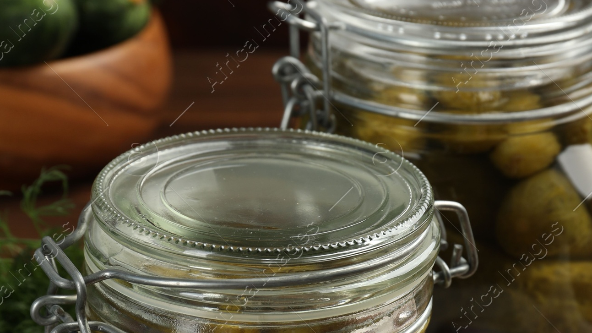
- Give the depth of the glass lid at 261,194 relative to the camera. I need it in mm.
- 473 millimetres.
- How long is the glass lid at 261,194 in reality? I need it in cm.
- 9.5 centimetres.
